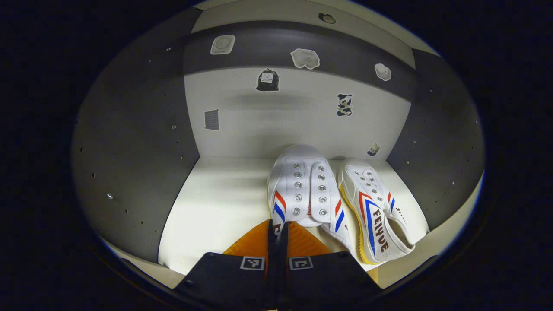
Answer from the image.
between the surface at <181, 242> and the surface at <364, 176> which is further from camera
surface at <364, 176>
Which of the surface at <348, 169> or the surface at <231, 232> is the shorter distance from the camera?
surface at <231, 232>
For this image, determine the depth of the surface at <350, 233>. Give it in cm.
15.5
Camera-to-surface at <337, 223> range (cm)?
12.2
